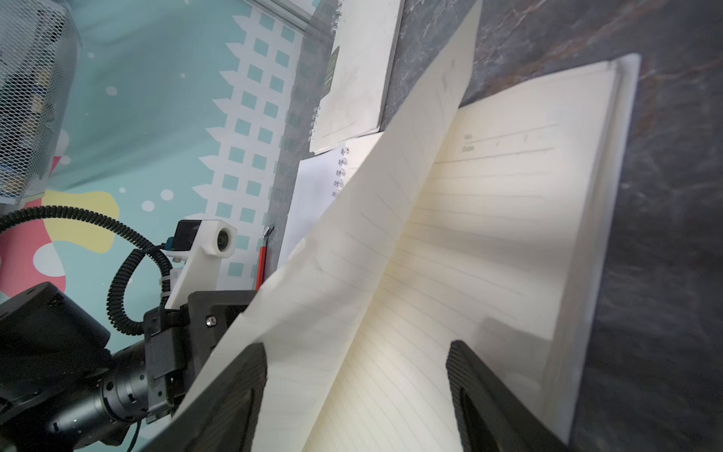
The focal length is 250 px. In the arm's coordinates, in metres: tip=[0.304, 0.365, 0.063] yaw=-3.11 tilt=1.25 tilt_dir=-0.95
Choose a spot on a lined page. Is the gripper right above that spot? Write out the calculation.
Lined page: at (473, 283)
Going straight down, the gripper lands at: (447, 362)
Error right in the picture ≈ 0.021 m
Error up in the picture ≈ 0.029 m
Picture right, in the arm's axes = (cos(yaw), sin(yaw)) = (cos(-3.11), sin(-3.11)) = (-1.000, -0.032)
Picture up, in the arm's axes = (-sin(yaw), cos(yaw)) = (0.032, -1.000)
Move = error right * picture right + error up * picture up = 0.021 * (-1.000, -0.032) + 0.029 * (0.032, -1.000) = (-0.020, -0.030) m
Goal = tip + move = (0.304, 0.365) + (-0.020, -0.030) = (0.284, 0.335) m
Length of the move = sqrt((-0.020)^2 + (-0.030)^2) = 0.036 m
Lined up (within 0.02 m)? 0.036 >= 0.02, so no
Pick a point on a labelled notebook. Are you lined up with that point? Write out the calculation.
Labelled notebook: at (455, 245)
Going straight down, the gripper lands at: (447, 362)
Error right in the picture ≈ 0.016 m
Error up in the picture ≈ 0.048 m
Picture right, in the arm's axes = (cos(yaw), sin(yaw)) = (cos(-3.11), sin(-3.11)) = (-1.000, -0.032)
Picture up, in the arm's axes = (-sin(yaw), cos(yaw)) = (0.032, -1.000)
Move = error right * picture right + error up * picture up = 0.016 * (-1.000, -0.032) + 0.048 * (0.032, -1.000) = (-0.014, -0.049) m
Goal = tip + move = (0.304, 0.365) + (-0.014, -0.049) = (0.290, 0.316) m
Length of the move = sqrt((-0.014)^2 + (-0.049)^2) = 0.051 m
Lined up (within 0.02 m)? 0.051 >= 0.02, so no
